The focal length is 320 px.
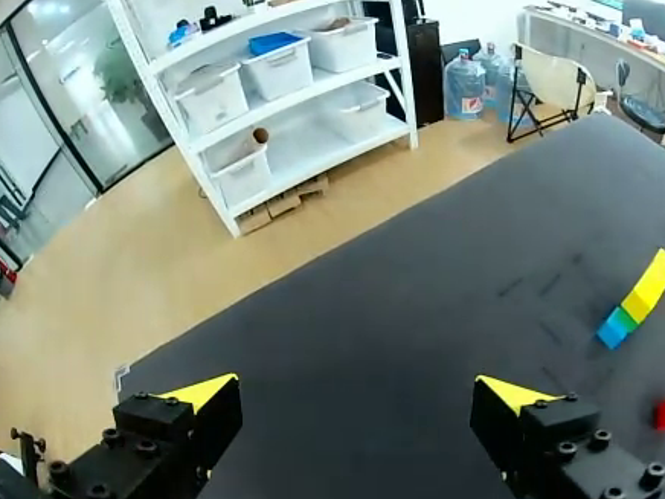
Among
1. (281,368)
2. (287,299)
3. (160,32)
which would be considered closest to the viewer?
(281,368)

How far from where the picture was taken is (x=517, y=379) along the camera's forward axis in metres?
0.271

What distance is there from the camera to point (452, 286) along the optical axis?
1.188 ft

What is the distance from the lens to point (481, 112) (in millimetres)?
1856

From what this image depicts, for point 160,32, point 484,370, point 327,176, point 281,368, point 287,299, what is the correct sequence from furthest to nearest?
point 327,176 > point 160,32 > point 287,299 > point 281,368 > point 484,370

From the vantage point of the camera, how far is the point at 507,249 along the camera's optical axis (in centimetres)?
37.4

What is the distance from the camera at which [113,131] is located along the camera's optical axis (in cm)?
231.4

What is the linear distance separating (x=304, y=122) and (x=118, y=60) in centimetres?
186.0

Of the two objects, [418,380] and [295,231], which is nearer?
[418,380]

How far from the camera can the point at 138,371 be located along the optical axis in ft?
1.252

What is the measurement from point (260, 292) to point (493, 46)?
2241 millimetres

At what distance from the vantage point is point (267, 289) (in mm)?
422

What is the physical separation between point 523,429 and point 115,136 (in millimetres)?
3280

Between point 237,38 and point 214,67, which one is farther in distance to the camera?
point 237,38

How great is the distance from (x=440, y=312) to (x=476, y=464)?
175 mm

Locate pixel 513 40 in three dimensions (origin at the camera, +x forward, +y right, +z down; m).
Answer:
(1.917, 1.438, -1.752)

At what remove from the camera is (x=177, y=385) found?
356mm

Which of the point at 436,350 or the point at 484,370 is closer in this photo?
the point at 484,370

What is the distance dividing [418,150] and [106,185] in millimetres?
2818

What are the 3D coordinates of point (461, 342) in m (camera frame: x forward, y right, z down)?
(0.316, 0.138, 0.100)

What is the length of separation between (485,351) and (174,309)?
1.473 m

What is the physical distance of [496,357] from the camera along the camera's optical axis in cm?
29.3

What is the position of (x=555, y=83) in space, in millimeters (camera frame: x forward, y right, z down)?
(1139, 1075, -841)
